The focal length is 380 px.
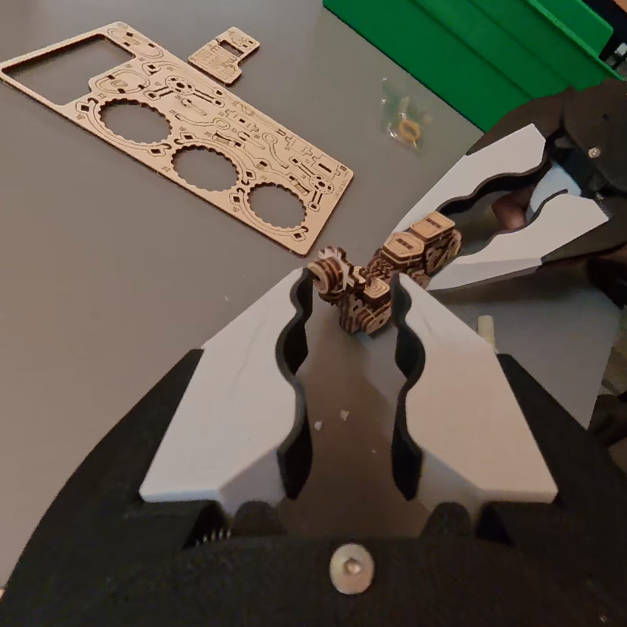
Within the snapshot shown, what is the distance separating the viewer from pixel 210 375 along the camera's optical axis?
9.0 cm

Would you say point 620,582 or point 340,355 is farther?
point 340,355

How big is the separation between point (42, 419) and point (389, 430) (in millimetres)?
132

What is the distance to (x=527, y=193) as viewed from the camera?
23.2 centimetres

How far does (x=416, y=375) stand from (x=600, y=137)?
0.188 m

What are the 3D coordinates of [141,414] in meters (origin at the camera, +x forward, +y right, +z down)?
(0.082, -0.034, 0.020)

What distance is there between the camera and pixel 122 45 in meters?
0.233

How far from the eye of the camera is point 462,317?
230mm

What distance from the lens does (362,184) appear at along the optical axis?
258 mm

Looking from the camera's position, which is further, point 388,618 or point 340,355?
point 340,355

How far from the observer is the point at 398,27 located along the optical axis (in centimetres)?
34.5

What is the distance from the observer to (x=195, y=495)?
0.216 ft

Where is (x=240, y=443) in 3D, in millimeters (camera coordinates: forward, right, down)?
(73, -13, 24)

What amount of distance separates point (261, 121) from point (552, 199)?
18.0cm

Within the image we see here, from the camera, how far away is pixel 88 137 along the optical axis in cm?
19.7

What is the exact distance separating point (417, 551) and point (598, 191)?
0.210m

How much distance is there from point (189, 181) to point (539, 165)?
186 mm

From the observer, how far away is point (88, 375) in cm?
14.8

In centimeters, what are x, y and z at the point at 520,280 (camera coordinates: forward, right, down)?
(27.1, 15.9, -2.5)

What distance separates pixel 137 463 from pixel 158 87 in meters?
0.227
